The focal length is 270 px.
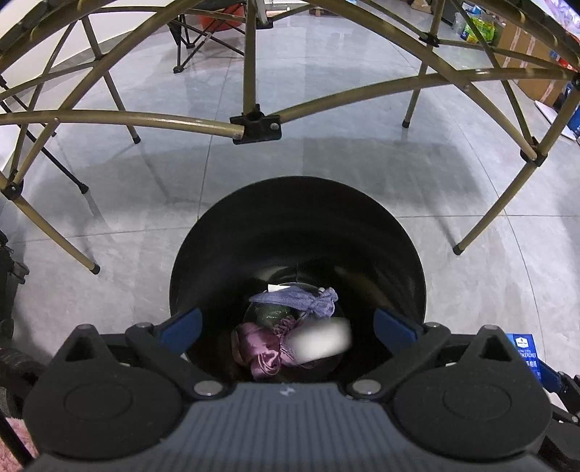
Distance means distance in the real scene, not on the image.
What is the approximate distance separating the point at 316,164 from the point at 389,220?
429 millimetres

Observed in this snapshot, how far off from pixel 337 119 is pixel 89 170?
0.779 meters

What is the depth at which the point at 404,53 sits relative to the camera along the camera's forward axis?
3.392 ft

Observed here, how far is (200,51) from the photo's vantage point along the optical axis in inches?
39.74

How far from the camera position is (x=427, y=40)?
0.442 meters

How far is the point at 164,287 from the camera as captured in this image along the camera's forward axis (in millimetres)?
494

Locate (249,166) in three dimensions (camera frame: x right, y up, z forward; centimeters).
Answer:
(-9.5, 18.4, 63.3)

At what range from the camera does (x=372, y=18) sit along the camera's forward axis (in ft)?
0.457

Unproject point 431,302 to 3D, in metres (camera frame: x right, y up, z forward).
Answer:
(0.282, -0.119, 0.476)

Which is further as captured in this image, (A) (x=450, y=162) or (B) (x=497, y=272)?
(A) (x=450, y=162)

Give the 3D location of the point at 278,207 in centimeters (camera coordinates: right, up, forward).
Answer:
(-1.1, 3.8, 28.8)

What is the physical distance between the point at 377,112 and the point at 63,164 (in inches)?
42.86

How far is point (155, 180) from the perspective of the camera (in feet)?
2.037

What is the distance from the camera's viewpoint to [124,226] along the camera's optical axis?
56.0 cm

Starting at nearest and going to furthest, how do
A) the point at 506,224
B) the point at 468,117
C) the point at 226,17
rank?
the point at 226,17 < the point at 506,224 < the point at 468,117

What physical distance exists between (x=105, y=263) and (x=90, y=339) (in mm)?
567

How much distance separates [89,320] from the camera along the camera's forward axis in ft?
1.483

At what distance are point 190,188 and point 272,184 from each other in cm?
41.1

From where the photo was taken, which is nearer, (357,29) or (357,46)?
(357,46)

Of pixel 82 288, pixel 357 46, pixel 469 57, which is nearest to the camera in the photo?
pixel 82 288

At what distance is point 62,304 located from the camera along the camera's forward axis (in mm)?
464

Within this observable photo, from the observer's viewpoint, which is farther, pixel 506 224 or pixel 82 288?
pixel 506 224

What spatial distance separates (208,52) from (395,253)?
1.258 m
